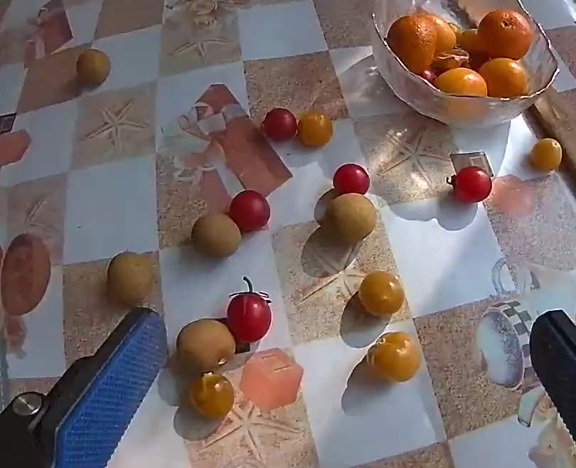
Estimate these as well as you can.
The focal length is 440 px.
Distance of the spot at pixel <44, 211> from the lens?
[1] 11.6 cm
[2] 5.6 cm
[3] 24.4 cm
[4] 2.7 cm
3
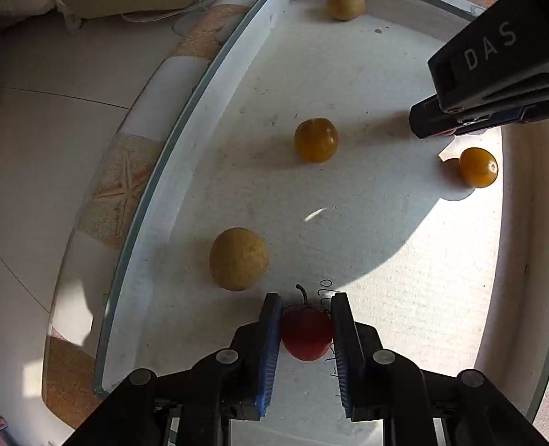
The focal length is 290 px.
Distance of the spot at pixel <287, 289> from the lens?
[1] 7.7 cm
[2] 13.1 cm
2
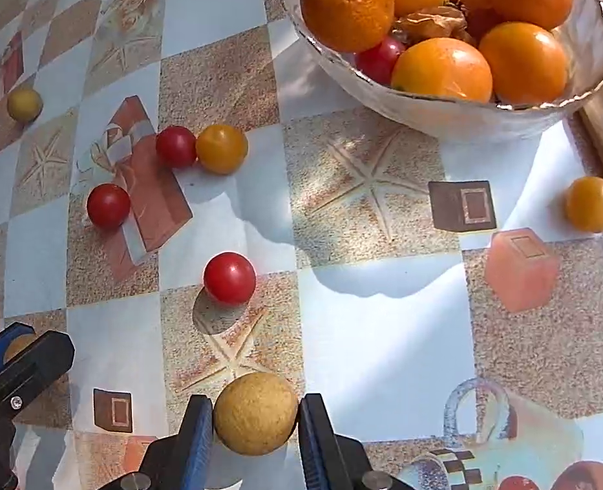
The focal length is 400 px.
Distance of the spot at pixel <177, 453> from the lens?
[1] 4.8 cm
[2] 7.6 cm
2
